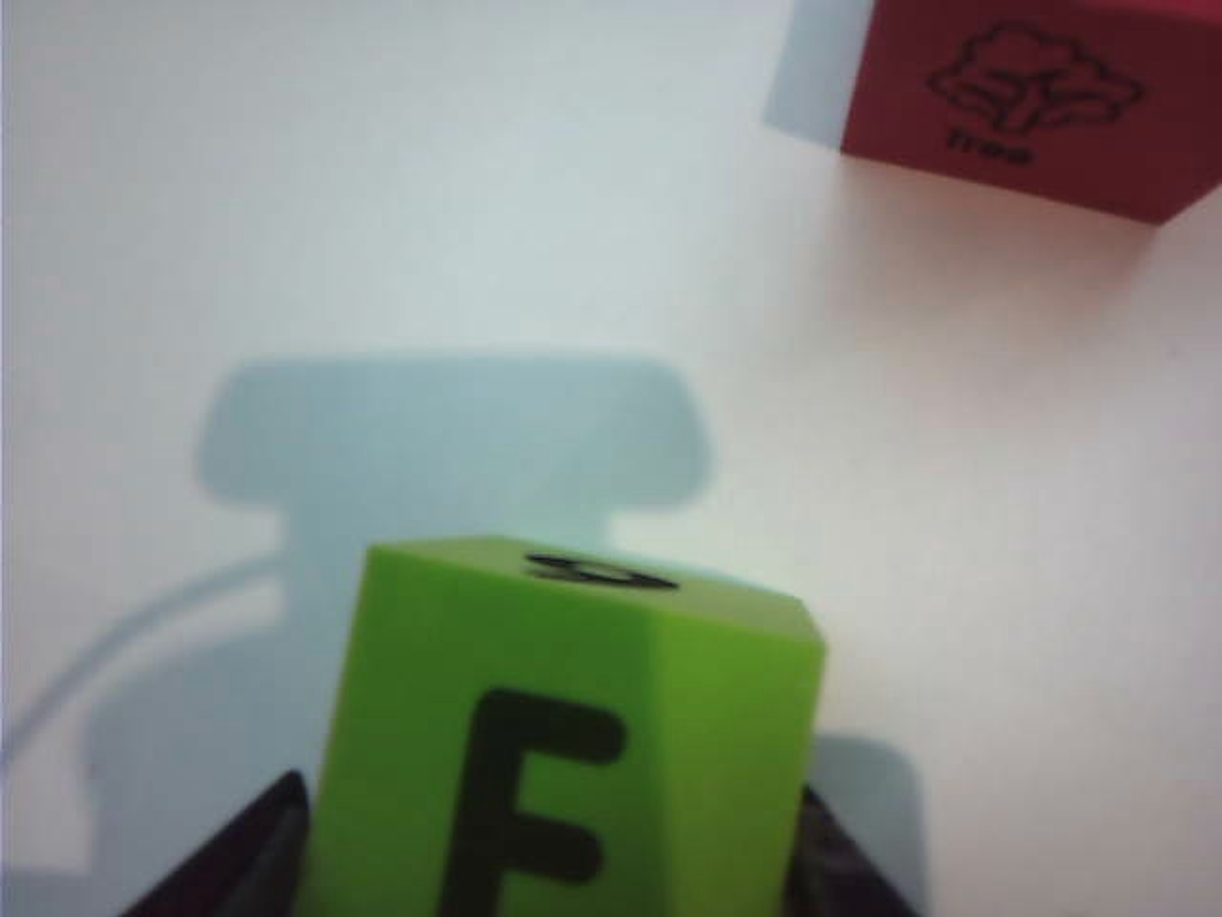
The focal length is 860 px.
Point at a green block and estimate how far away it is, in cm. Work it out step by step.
Pixel: (569, 734)
Endpoints: (334, 715), (798, 797)
Apparent size = sqrt((798 - 334)**2 + (797 - 715)**2) = 471 px
Actual size ~ 4.8 cm
Depth = focal length * actual size / apparent size = 860 * 4.8 / 471 = 8.8 cm
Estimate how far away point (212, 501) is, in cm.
15.1
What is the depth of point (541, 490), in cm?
14.3
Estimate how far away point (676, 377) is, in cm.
14.0
